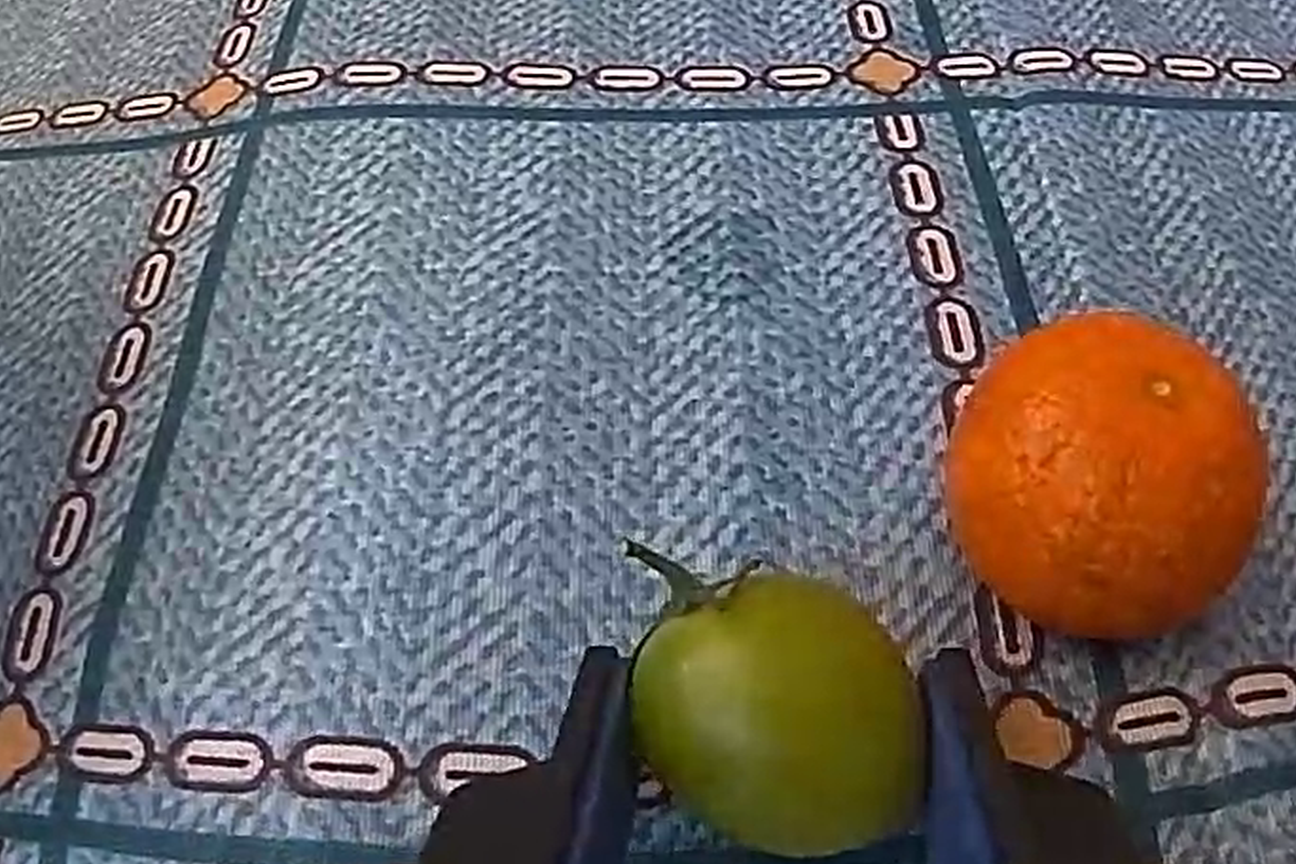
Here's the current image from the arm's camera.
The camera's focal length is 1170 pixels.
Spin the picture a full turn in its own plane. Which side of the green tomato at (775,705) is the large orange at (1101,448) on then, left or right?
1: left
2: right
2
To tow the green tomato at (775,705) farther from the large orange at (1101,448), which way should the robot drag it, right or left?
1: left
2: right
1
